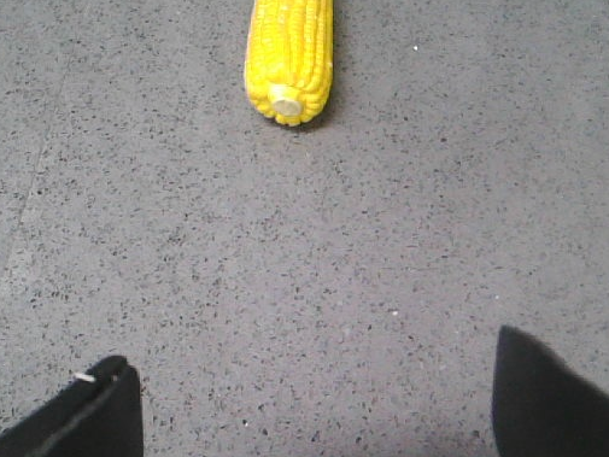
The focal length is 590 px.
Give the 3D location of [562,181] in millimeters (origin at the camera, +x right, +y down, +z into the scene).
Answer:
(149, -27, 345)

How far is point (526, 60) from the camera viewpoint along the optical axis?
0.40 metres

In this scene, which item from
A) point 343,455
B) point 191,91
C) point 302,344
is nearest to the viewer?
point 343,455

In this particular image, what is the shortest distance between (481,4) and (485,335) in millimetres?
257

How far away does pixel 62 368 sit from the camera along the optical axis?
0.28 m

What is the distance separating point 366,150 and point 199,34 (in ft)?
0.48

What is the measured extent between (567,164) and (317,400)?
20.5 centimetres

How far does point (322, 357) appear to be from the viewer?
0.937 ft

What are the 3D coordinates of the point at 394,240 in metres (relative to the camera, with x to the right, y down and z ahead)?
(0.049, 0.007, 0.322)

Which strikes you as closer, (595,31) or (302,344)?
(302,344)

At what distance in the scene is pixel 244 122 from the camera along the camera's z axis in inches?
14.41

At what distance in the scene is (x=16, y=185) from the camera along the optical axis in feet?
1.10

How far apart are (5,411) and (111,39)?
24.8 cm

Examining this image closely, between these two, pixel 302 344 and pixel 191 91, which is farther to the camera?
pixel 191 91

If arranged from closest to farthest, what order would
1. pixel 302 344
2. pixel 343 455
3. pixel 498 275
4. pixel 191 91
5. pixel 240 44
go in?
pixel 343 455, pixel 302 344, pixel 498 275, pixel 191 91, pixel 240 44

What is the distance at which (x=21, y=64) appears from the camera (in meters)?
0.39

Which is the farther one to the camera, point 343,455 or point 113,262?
point 113,262

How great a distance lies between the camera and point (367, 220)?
12.94 inches

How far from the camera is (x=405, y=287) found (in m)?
0.31

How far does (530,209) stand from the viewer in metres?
0.33

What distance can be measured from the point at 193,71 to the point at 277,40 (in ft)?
0.25

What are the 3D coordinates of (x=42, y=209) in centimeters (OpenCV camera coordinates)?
(-14.3, -1.1, 32.9)

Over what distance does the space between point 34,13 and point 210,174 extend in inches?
7.42
